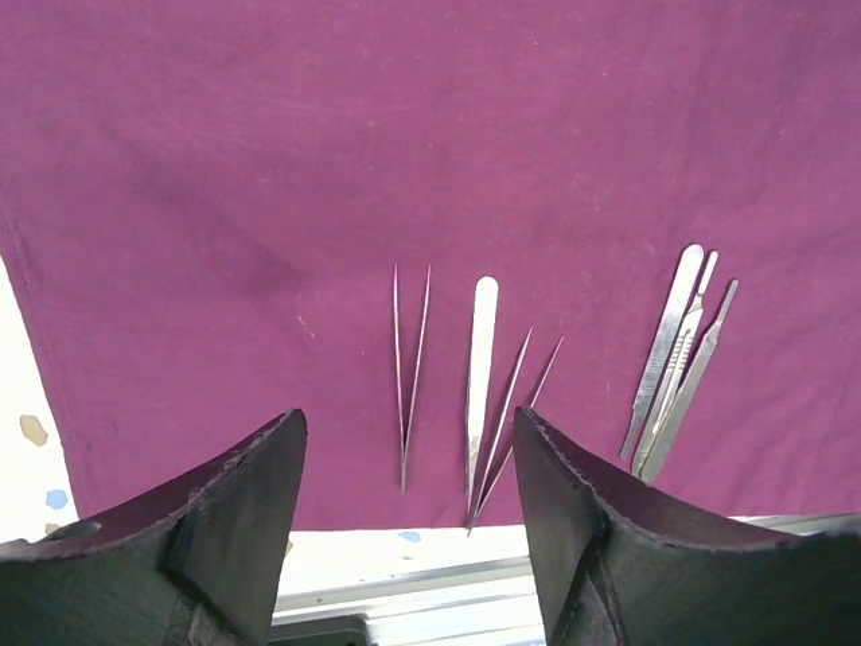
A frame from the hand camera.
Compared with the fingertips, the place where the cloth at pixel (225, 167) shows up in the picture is higher.
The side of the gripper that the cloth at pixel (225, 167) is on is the left.
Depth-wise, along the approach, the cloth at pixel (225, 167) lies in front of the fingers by 12 centimeters.
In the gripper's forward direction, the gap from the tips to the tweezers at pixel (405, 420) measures 7 centimeters.
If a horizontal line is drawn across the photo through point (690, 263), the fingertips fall below it.
